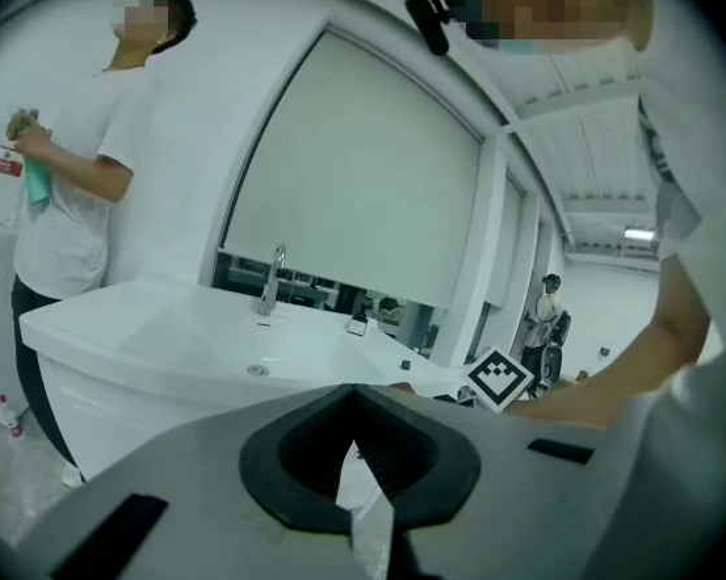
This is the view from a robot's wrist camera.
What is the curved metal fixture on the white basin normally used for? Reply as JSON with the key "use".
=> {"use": "running water into the basin"}
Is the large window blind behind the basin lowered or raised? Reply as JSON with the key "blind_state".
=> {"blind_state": "mostly lowered"}
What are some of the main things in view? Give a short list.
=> People, a basin, a tap, window blinds, a black and white marker
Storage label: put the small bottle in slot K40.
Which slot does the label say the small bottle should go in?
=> Slot K40
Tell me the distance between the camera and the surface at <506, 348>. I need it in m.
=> 1.92
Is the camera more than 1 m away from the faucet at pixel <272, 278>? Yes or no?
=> No.
